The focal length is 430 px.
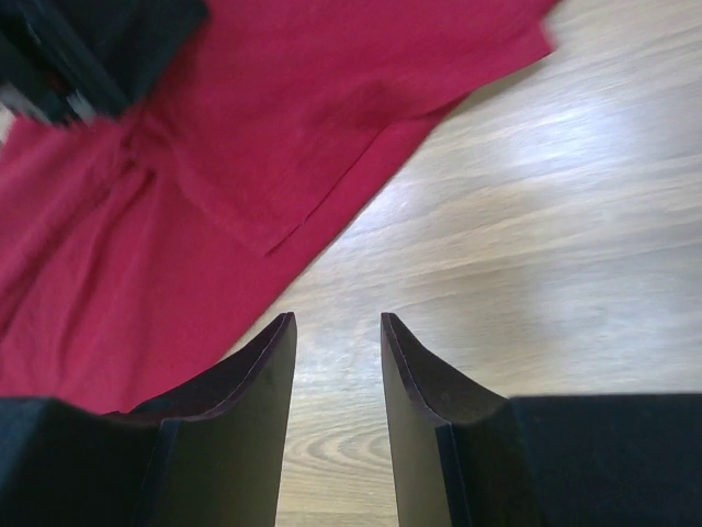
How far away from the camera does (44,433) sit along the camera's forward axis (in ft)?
0.115

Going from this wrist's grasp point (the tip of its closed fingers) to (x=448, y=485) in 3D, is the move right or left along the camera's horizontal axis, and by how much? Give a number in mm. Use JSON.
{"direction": "right", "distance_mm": 18}

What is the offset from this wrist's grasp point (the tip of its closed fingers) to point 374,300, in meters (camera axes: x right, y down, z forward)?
(0.017, -0.001, 0.088)

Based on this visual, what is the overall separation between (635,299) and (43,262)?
1.211 ft

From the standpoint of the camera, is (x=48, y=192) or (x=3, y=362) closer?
(x=48, y=192)

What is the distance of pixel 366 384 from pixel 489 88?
0.168 metres

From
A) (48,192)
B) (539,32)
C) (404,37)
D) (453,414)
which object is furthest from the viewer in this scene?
(48,192)

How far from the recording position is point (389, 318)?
0.136m

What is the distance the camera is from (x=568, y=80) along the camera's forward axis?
0.623 feet

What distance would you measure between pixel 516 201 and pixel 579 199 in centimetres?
2.8

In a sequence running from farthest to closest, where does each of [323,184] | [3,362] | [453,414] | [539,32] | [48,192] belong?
[3,362], [48,192], [323,184], [539,32], [453,414]

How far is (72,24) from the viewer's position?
171 millimetres

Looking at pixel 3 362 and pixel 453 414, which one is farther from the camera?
pixel 3 362

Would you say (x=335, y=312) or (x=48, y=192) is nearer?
(x=335, y=312)

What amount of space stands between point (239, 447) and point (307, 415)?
19.3 cm

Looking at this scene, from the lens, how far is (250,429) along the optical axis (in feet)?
0.282

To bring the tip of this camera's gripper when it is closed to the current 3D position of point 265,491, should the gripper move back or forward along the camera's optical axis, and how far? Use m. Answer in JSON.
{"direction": "back", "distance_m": 0.050}

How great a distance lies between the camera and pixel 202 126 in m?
0.245

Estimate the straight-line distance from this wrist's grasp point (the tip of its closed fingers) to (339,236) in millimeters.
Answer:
95

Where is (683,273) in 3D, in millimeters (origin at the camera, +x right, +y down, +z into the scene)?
(146, 4, 188)

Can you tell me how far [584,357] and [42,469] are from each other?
0.221 meters

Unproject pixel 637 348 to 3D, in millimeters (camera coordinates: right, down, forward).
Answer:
(132, 39, 198)

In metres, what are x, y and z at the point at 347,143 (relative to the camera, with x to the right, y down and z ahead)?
(-0.004, -0.063, 0.223)

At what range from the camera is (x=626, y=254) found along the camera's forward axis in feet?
0.635

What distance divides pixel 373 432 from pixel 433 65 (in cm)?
19.8

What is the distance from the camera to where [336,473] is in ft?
0.865

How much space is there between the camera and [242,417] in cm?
8.1
